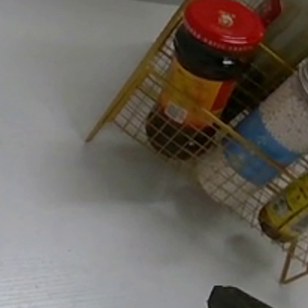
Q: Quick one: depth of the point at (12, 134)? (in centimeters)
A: 54.2 centimeters
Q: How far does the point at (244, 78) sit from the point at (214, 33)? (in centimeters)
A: 10.7 centimeters
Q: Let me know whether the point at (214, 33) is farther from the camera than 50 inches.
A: nope
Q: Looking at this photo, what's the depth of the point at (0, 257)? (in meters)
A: 0.461 meters
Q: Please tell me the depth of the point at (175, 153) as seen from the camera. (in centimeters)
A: 56.9 centimeters
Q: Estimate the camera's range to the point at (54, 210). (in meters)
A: 0.518 meters
